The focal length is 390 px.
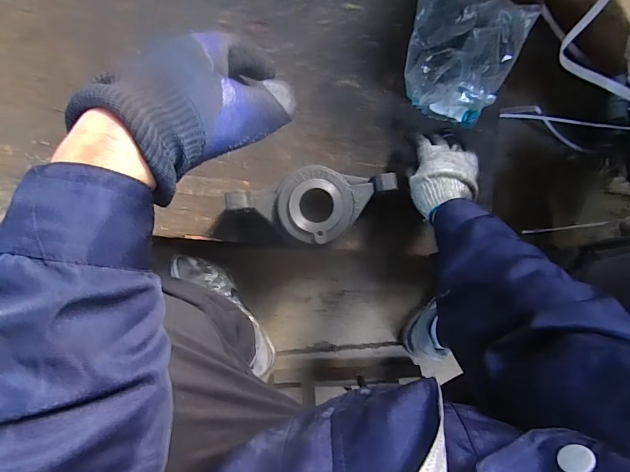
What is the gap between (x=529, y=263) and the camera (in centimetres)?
34.7

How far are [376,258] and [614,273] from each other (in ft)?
1.307

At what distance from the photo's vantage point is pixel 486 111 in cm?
62.0

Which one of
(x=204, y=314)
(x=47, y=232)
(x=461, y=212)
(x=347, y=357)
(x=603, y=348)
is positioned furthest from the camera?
(x=347, y=357)

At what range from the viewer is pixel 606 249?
36.7cm

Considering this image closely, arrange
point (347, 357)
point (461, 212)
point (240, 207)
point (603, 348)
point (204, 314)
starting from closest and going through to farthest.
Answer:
1. point (603, 348)
2. point (204, 314)
3. point (461, 212)
4. point (240, 207)
5. point (347, 357)

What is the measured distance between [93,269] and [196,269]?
496 millimetres

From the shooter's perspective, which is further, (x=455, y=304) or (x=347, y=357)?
(x=347, y=357)

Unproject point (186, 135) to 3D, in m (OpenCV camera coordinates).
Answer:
(-0.069, -0.053, 0.217)

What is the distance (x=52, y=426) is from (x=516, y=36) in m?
0.696

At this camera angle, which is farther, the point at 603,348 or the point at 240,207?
the point at 240,207

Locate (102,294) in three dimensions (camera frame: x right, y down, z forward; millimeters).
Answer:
(-99, 28, 187)

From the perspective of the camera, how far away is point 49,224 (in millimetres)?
183

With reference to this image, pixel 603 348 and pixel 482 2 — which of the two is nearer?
pixel 603 348

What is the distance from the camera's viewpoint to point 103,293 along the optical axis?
187 mm

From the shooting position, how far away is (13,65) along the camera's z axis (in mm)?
618

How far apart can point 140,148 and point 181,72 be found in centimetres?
5.0

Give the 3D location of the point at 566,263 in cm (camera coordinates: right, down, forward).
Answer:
(26.1, 2.9, 38.5)

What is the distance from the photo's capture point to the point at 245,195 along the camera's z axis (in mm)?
521

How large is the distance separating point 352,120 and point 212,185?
23.8cm

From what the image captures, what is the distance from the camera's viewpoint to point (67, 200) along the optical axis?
0.188m

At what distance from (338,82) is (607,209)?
52.5 centimetres

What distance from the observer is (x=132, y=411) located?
204 mm
